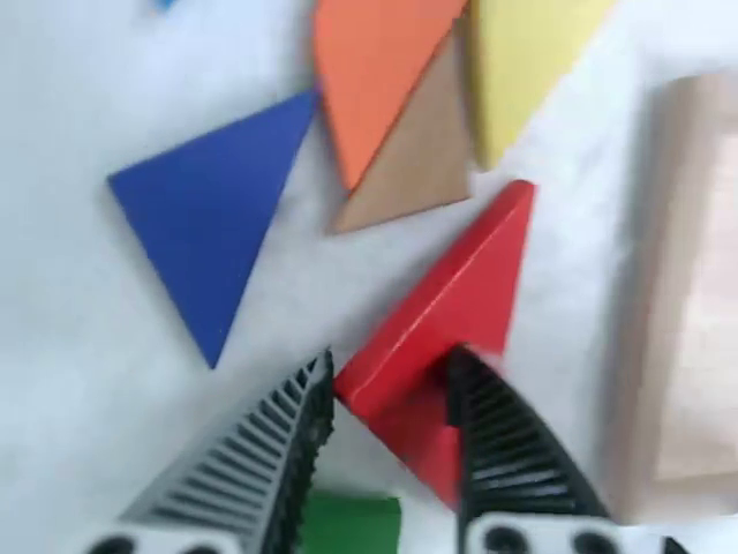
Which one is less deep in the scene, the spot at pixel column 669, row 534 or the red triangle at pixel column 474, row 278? The red triangle at pixel column 474, row 278.
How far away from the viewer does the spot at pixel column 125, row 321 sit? 11.6 centimetres.
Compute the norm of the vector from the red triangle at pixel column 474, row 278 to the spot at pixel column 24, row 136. 9.5 centimetres.
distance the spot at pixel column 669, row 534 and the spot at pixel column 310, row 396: 12.1 centimetres.
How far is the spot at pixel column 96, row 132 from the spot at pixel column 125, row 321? 4.0 centimetres.
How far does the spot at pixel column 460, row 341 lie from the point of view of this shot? 11.7 centimetres.
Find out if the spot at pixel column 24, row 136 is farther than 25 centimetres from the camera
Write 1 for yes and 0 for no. 0
